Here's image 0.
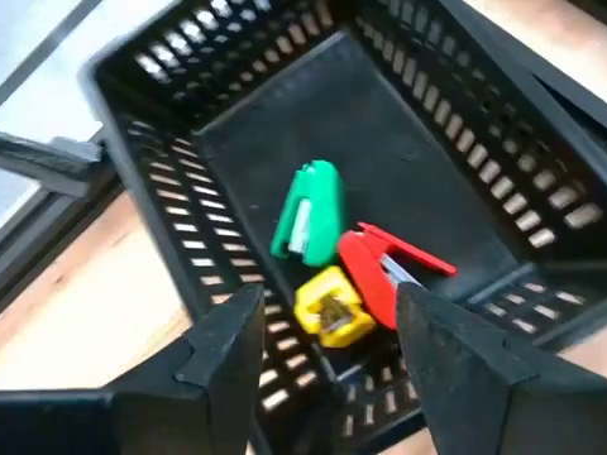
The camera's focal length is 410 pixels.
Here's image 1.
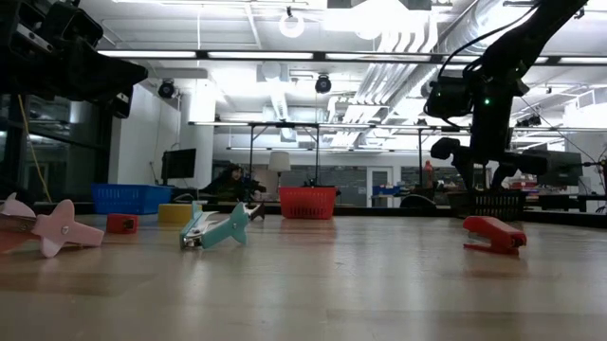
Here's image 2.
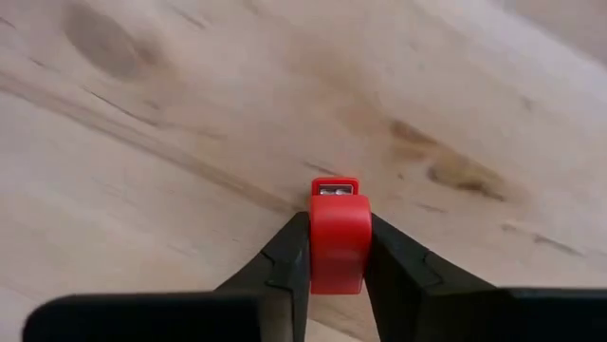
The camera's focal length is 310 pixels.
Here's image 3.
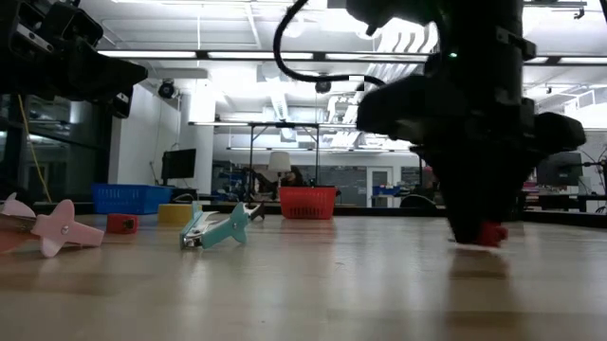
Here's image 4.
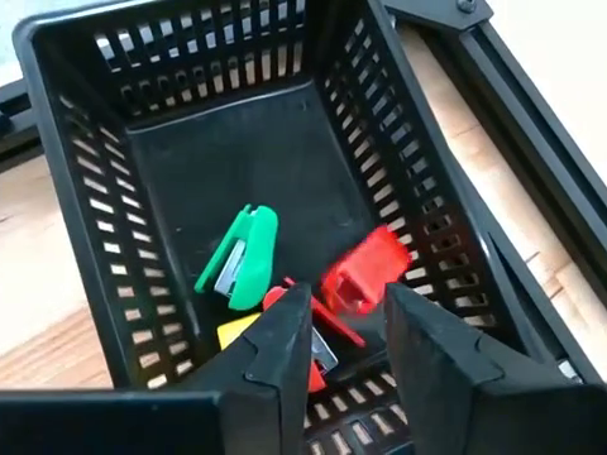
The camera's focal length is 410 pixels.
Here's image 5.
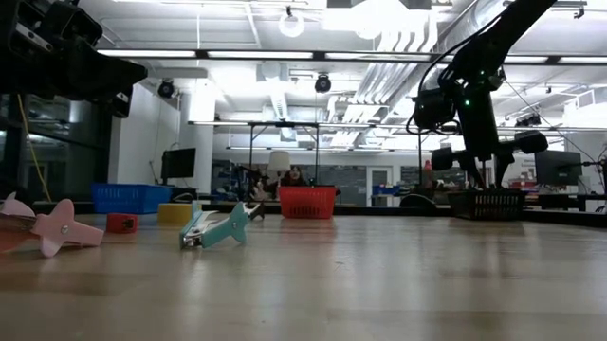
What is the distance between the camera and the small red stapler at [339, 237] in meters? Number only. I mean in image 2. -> 0.085
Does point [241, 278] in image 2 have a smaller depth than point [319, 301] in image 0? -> Yes
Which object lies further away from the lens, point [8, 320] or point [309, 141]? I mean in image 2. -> point [8, 320]
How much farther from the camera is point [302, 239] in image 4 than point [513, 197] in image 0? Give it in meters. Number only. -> 0.029
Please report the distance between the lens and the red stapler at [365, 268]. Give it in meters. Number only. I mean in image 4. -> 0.148
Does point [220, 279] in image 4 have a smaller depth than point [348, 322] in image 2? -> No
